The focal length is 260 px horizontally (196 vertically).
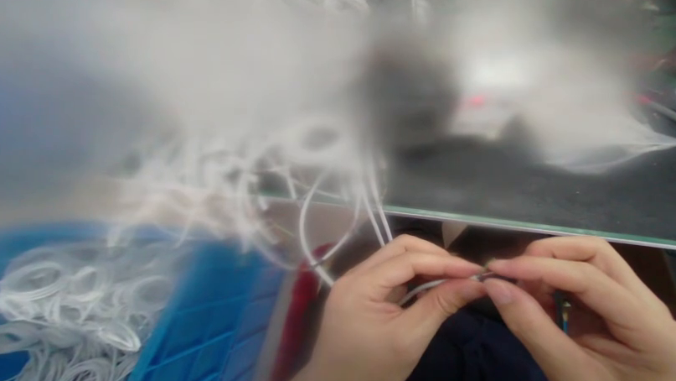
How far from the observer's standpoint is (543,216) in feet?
0.846

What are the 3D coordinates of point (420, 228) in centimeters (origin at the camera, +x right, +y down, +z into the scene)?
(15.4, 9.3, 48.4)

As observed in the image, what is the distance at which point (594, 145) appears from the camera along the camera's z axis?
10.25 inches

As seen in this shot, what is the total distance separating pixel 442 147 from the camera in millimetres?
304

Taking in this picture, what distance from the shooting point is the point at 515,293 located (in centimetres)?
13.1

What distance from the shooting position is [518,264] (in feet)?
0.430

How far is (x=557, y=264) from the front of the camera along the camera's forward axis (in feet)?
0.393

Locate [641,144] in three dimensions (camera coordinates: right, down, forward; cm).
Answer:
(39.2, -7.5, 24.7)

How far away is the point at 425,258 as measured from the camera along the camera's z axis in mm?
172

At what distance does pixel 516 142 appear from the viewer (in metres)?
0.283

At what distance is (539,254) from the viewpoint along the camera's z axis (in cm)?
14.0

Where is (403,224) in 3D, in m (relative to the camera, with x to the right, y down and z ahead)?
(0.120, 0.082, 0.486)
